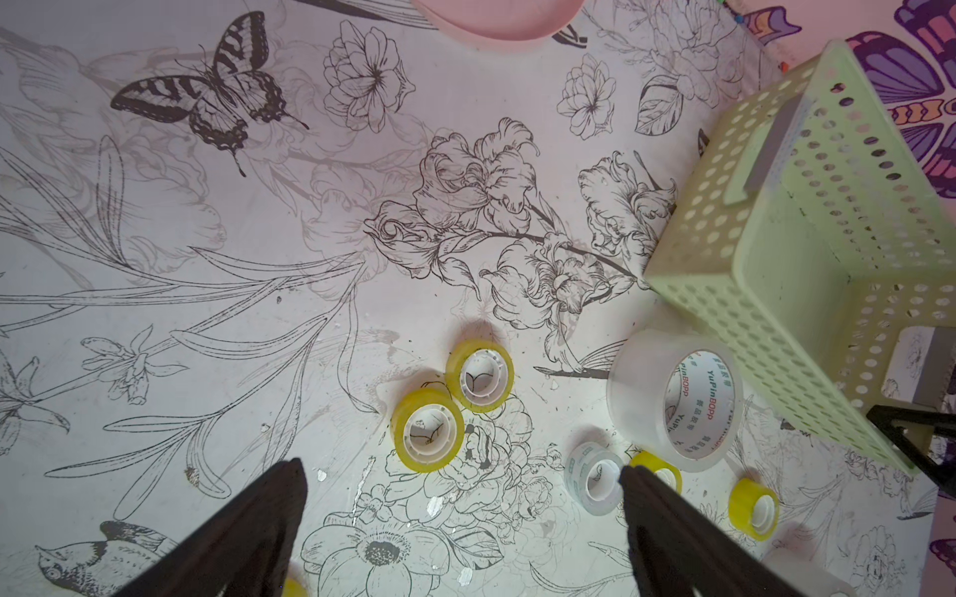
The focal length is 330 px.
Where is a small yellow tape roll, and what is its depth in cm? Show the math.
Pixel: (479, 369)
Opposite edges: (446, 364), (512, 386)
Apparent size = √((512 - 446)² + (386 - 364)²) = 70 px
Physical size ≈ 4.9 cm
Distance = focal length × physical size / apparent size = 330 × 4.9 / 70 = 23.1 cm
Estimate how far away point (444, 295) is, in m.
0.236
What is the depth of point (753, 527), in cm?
32.7
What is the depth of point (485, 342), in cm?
23.0
